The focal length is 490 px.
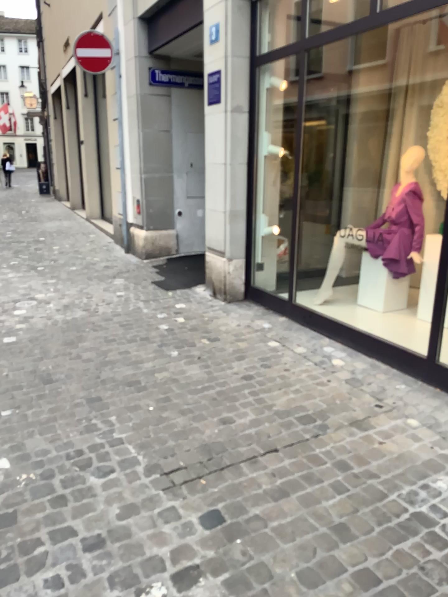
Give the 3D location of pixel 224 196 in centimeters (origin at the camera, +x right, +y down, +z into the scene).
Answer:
(1, -90, 460)

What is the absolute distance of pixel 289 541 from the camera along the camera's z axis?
1821 millimetres

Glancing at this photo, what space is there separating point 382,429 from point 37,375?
2209 mm

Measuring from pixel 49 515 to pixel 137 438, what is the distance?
0.61 m

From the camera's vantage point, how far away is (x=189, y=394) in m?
2.98

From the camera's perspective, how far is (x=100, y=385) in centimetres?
313

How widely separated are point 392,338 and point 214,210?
6.76 feet

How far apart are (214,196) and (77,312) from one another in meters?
1.69

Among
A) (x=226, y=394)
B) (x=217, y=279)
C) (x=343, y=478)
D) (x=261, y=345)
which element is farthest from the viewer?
(x=217, y=279)

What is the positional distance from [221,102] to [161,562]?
148 inches

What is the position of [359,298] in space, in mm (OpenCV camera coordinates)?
(1218, 59, 4387)

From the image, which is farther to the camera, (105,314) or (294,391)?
(105,314)

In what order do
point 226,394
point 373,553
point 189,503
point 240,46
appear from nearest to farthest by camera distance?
point 373,553
point 189,503
point 226,394
point 240,46

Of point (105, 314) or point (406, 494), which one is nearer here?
point (406, 494)

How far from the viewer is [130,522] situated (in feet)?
6.32

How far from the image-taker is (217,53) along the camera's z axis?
4.34m

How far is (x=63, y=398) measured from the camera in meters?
2.96

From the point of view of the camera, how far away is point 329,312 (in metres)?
4.09

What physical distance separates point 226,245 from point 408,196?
1.67m

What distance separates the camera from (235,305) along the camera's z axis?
185 inches

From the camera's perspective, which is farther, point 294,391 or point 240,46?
point 240,46

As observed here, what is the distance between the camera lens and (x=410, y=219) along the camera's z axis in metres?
4.12

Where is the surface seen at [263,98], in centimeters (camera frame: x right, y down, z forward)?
(38, -179, 453)
